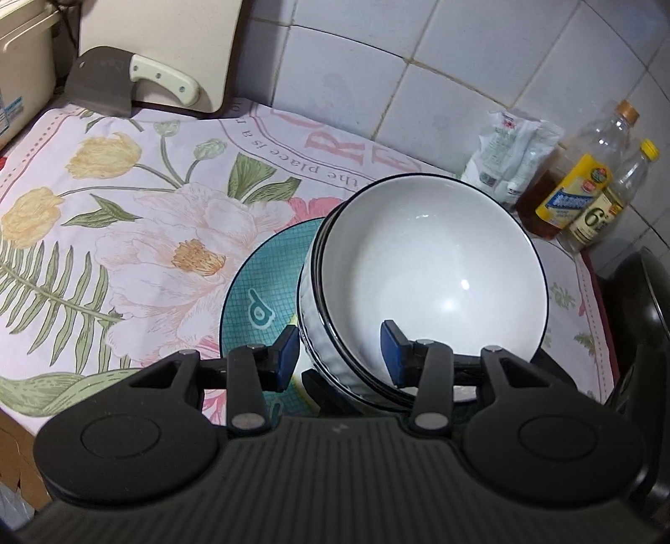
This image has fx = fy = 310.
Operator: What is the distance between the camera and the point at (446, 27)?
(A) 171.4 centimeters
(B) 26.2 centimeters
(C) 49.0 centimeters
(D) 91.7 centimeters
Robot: (B)
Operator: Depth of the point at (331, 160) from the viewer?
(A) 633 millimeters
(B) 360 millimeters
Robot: (B)
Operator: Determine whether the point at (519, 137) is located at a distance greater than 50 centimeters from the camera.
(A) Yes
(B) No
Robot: (B)
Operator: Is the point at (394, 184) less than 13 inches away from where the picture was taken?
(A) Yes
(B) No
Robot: (A)
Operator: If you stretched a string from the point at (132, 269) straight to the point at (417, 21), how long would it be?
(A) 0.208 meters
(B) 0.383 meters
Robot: (B)
